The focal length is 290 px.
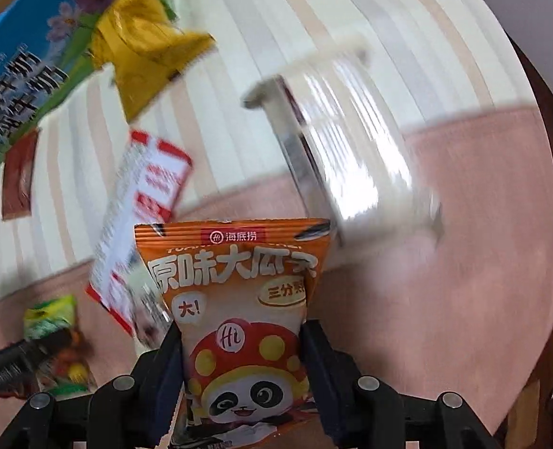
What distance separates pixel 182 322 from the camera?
9.6 cm

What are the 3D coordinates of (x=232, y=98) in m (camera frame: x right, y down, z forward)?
(-0.026, -0.081, 0.175)

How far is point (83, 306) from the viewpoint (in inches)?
7.60

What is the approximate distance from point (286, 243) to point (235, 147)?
9.0cm

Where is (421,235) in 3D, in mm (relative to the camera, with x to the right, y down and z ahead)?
(81, 4, 149)

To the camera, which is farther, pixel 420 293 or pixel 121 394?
pixel 420 293

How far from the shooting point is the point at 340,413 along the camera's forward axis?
0.06 m

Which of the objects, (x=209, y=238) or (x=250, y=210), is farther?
(x=250, y=210)

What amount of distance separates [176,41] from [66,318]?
223 millimetres

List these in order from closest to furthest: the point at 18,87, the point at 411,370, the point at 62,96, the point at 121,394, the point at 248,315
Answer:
1. the point at 121,394
2. the point at 248,315
3. the point at 411,370
4. the point at 18,87
5. the point at 62,96

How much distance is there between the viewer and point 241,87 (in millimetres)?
174

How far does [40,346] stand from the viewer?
0.467ft

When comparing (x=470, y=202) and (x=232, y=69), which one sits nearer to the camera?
(x=470, y=202)

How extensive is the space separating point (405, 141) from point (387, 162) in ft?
0.08

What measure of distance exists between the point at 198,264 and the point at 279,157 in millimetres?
88

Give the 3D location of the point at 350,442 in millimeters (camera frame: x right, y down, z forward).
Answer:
(21, 56, 59)

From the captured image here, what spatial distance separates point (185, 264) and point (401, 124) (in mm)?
137

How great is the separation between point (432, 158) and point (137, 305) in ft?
0.67

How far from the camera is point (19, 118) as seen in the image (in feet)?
0.69

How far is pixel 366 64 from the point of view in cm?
15.6

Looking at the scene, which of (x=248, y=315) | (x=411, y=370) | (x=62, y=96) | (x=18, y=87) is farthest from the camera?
(x=62, y=96)

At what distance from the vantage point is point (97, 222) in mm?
197

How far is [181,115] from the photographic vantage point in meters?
0.18
